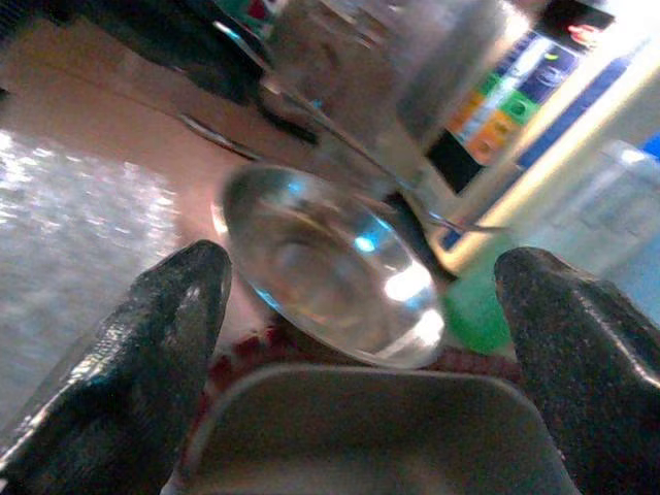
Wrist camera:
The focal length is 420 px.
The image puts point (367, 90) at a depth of 40.4 centimeters.
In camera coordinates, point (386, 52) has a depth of 38.6 centimeters.
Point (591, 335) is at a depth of 6.5 centimeters.
